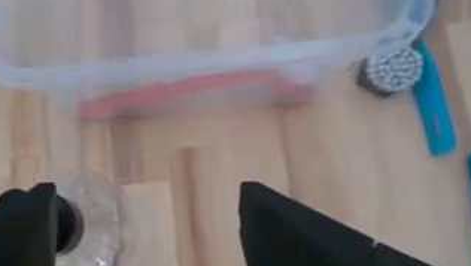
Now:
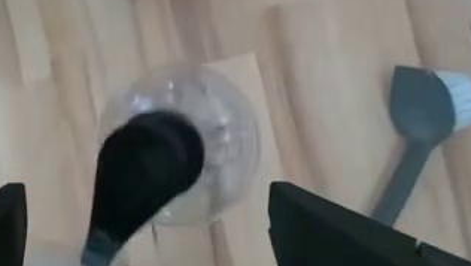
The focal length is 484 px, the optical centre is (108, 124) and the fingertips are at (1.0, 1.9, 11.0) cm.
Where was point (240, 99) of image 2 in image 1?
[153, 216]
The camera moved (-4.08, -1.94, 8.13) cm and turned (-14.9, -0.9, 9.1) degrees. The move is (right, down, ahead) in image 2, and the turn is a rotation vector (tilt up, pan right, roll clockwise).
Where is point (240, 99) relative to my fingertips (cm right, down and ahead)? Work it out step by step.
Same point in image 1: (153, 216)
Lens distortion: small
Corrected for the turn = (153, 216) rotated by (14.9, 0.9, -9.1) degrees = (164, 81)
Disparity in x = 164 - 240 = -76 px
Pixels from centre = 164 - 108 = 56 px
Depth = (focal length * move right - pixels from centre * move ahead) / disparity = (484 * (-4.08) - 56 * 8.13) / (-76) = (-1974.72 - 455.28) / (-76) = -2430 / (-76) = 32.0 cm
Right of the camera = (x - centre x) * depth / focal length = (240 - 108) * 32.0 / 484 = 8.7 cm
Down from the camera = (y - centre y) * depth / focal length = (99 - 124) * 32.0 / 484 = -1.7 cm
Offset = (right, down, depth) - fingertips = (8.7, -1.7, 32.0) - (1.0, 1.9, 11.0) = (7.7, -3.6, 21.0) cm
Between the fingers? no
